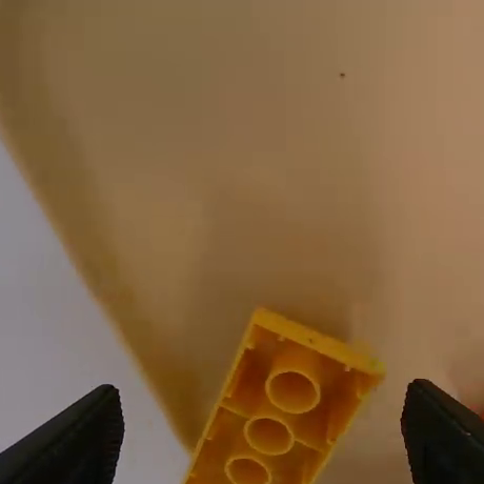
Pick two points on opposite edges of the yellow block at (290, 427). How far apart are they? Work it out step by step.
Real size: about 3.1 cm
Opposite edges: (220, 397), (333, 446)
Size in pixels = sqrt((333 - 220)^2 + (446 - 397)^2) = 123 px
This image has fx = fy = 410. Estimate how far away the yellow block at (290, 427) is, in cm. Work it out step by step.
Distance = focal length * real size / size in pixels = 410 * 3.1 / 123 = 10.3 cm
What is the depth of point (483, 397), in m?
0.115
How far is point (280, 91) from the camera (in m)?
0.097
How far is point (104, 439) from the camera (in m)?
0.084
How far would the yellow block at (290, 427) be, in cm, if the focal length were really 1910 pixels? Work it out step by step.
Distance = focal length * real size / size in pixels = 1910 * 3.1 / 123 = 48.1 cm
